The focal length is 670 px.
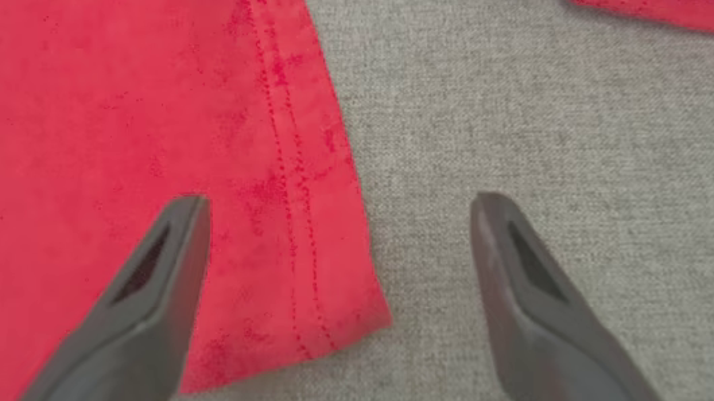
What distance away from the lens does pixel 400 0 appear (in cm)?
18.4

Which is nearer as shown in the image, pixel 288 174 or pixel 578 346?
pixel 578 346

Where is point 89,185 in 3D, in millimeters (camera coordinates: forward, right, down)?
(162, -66, -4)

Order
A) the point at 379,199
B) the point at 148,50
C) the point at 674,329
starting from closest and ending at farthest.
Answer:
the point at 674,329 < the point at 379,199 < the point at 148,50

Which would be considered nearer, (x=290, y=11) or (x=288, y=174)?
(x=288, y=174)

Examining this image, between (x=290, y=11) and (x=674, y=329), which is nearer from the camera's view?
(x=674, y=329)

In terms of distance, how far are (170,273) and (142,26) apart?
0.366 feet

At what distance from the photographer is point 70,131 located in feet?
0.56

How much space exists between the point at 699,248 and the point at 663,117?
0.03 metres

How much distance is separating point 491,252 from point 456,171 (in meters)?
0.06

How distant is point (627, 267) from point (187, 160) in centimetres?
10.3

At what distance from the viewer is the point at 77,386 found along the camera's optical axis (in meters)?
0.07

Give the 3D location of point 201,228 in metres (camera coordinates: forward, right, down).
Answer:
(0.101, -0.024, 0.004)

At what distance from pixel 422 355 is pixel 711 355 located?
0.183 ft

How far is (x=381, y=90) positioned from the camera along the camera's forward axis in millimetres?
168

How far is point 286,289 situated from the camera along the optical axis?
0.14m

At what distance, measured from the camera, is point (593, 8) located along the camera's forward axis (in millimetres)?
175

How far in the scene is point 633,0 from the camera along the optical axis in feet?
0.53

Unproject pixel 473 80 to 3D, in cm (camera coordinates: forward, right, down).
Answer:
(16.7, 3.0, -3.1)

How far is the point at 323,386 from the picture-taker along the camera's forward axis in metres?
0.14

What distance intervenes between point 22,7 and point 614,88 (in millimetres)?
163

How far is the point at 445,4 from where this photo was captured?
182 millimetres

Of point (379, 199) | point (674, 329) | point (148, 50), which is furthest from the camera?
point (148, 50)
